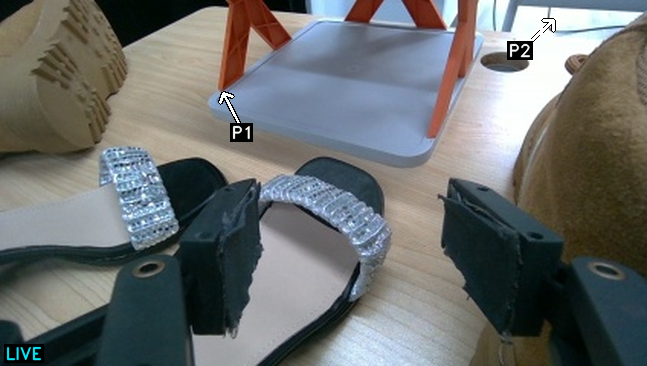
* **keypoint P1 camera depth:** 0.367 m.
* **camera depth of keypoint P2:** 1.773 m.
